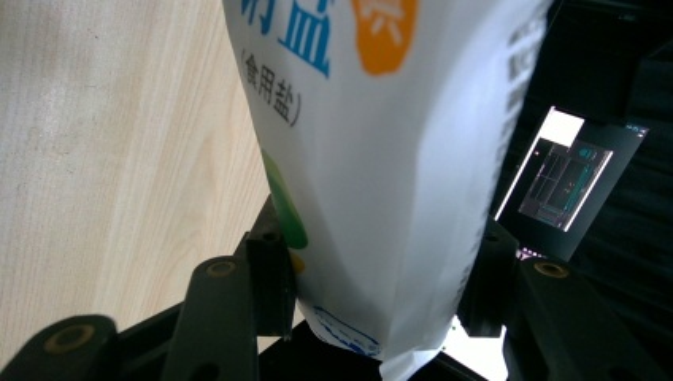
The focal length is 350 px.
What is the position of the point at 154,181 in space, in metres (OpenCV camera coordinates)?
(-0.109, -0.005, 0.208)

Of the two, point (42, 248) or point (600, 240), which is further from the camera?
point (600, 240)

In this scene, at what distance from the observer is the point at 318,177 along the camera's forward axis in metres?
0.061

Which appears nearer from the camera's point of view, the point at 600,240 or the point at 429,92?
the point at 429,92

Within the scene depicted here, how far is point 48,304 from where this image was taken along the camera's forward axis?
0.184m

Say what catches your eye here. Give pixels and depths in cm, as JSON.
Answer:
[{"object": "lit screen", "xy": [569, 170], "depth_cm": 118.0}, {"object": "bag", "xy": [381, 157], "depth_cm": 5.2}]

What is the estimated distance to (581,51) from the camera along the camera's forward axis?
114.1 cm

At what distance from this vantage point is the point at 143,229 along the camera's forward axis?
216 millimetres

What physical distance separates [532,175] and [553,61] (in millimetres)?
393

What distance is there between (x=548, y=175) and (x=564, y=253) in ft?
0.987

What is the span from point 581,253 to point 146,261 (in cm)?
171.7

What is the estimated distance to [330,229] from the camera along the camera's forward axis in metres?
0.066

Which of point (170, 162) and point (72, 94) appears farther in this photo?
point (170, 162)

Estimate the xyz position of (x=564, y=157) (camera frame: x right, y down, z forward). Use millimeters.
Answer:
(784, -111, 1176)

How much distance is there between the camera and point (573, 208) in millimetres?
1206

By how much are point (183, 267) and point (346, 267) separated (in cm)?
23.1

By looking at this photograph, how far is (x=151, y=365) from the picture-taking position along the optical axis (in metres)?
0.062

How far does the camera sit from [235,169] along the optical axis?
268mm
